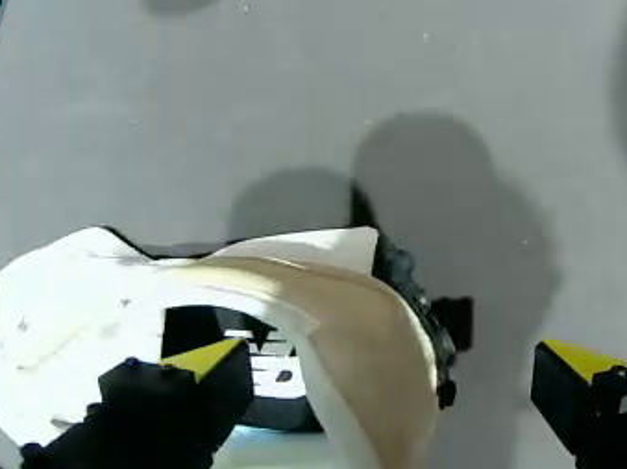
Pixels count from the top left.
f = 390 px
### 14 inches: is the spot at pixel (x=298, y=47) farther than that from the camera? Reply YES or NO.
NO

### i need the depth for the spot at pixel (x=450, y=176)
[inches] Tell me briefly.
7.0 inches or so.

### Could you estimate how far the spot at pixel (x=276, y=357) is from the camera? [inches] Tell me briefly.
Somewhere near 6.2 inches.

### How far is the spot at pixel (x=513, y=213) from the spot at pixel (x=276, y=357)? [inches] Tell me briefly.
Best guess: 5.1 inches.

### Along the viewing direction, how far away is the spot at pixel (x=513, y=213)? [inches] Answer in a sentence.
I'd say 6.9 inches.

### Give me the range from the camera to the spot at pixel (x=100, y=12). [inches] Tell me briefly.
8.0 inches, roughly.

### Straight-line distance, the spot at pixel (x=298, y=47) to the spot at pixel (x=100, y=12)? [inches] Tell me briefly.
Roughly 5.9 inches.

